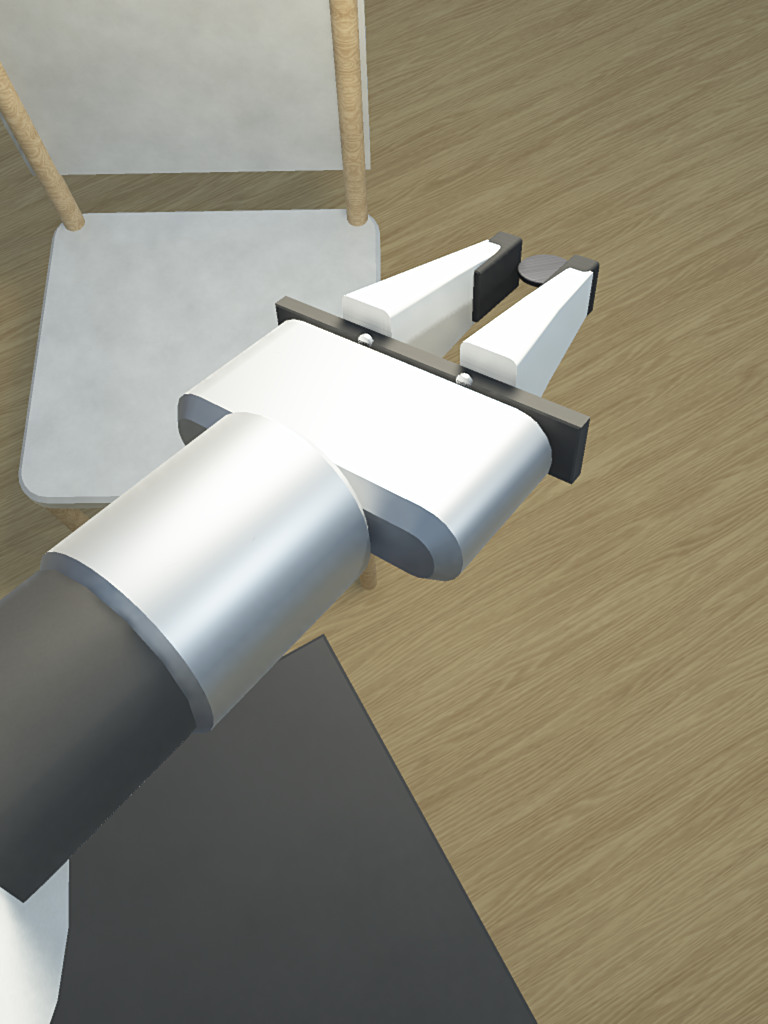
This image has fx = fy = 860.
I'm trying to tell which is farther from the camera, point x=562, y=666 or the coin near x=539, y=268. point x=562, y=666
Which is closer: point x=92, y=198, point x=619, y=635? point x=619, y=635
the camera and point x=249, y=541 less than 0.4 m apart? yes
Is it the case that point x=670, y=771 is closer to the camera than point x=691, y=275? yes
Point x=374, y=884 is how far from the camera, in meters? 0.49 m
